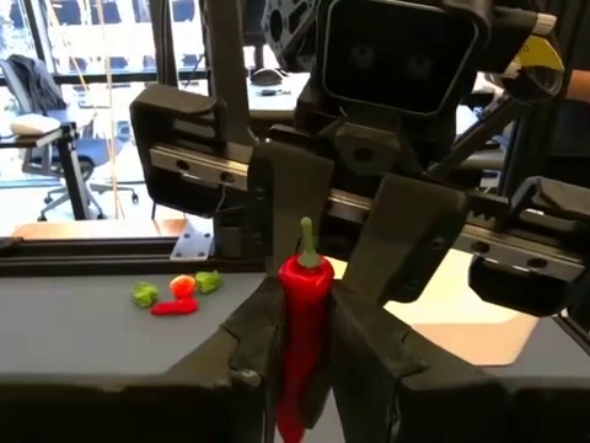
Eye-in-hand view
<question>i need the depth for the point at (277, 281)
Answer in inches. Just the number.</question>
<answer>3.9</answer>
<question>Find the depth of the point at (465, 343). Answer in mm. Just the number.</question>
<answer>367</answer>
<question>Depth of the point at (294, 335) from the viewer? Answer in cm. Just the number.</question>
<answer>10.0</answer>
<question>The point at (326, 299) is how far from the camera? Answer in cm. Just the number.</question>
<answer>9.7</answer>
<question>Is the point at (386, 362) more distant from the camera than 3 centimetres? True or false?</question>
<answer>True.</answer>
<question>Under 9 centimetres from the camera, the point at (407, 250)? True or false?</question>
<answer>False.</answer>
